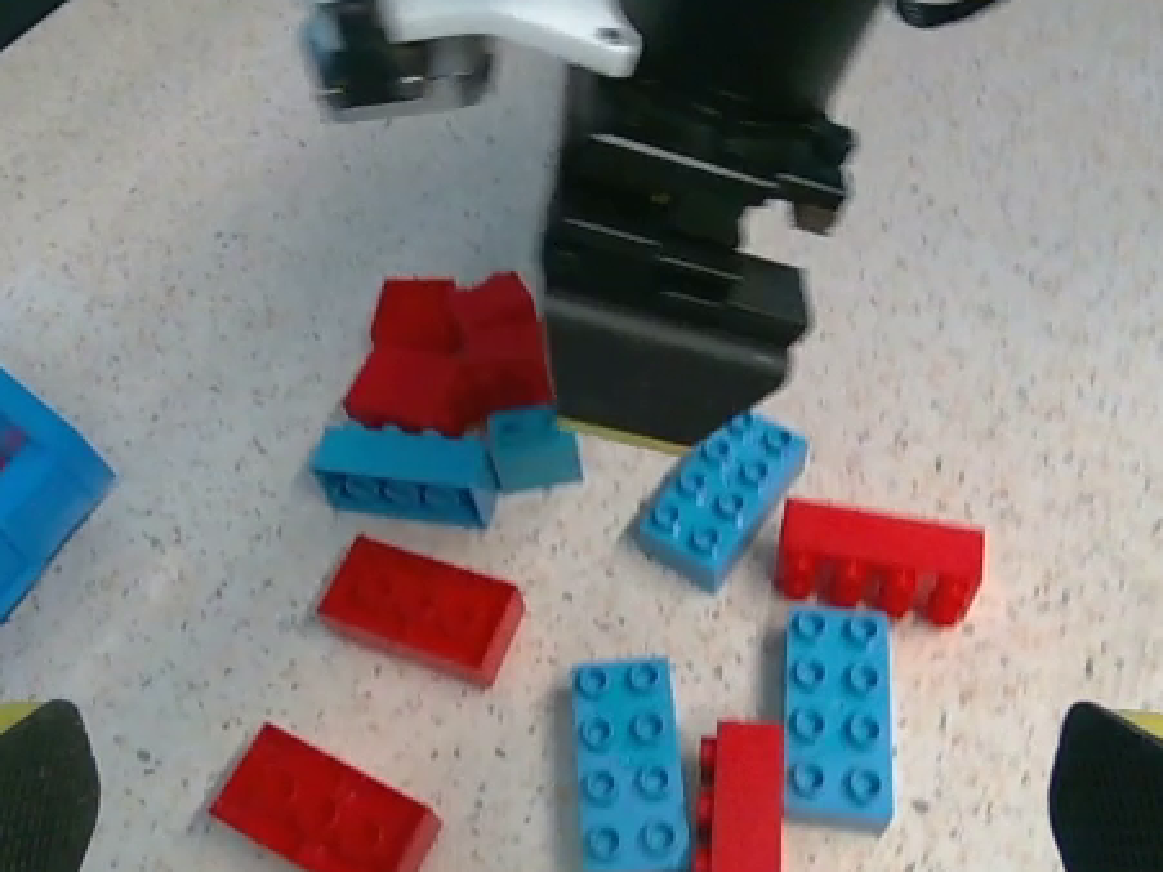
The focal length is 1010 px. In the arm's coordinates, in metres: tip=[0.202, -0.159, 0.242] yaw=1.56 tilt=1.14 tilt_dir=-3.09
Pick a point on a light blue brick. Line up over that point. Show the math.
Light blue brick: at (841, 728)
Where the gripper would land: below the picture
Offset right in the picture ≈ 0.053 m
Offset up in the picture ≈ 0.078 m
Picture right, in the arm's axes = (cos(yaw), sin(yaw)) = (cos(1.56), sin(1.56)) = (0.011, 1.000)
Picture up, in the arm's axes = (-sin(yaw), cos(yaw)) = (-1.000, 0.011)
Move = offset right × picture right + offset up × picture up = 0.053 × (0.011, 1.000) + 0.078 × (-1.000, 0.011) = (-0.077, 0.054) m
Target = tip + move = (0.202, -0.159) + (-0.077, 0.054) = (0.125, -0.105) m
Length of the move = √((-0.077)² + 0.054²) = 0.094 m
Lined up before moving (within 0.02 m)? 0.094 ≥ 0.02, so no
